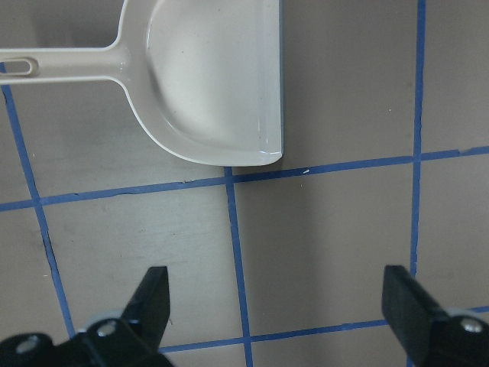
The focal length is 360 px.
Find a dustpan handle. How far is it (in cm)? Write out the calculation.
Pixel: (44, 65)
Endpoints: (63, 49), (64, 81)
Span in pixels = sqrt((64 - 63)^2 + (81 - 49)^2) = 32 px
Real span ≈ 3.0 cm
Distance from the camera = focal length * real span / span in pixels = 360 * 3.0 / 32 = 33.8 cm
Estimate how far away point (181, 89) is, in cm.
41.4
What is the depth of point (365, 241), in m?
0.48
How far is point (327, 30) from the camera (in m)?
0.41
